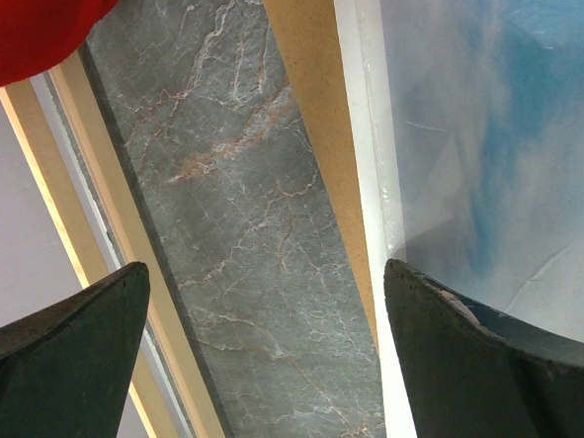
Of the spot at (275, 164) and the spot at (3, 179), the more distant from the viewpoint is the spot at (3, 179).
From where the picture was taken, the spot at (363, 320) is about 17 cm away.
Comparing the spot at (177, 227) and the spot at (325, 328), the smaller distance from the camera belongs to the spot at (325, 328).
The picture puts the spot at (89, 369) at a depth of 10 cm.
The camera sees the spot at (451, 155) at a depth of 13 cm.
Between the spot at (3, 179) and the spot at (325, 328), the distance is 24 cm.
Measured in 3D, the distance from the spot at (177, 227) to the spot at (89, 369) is 13 cm.
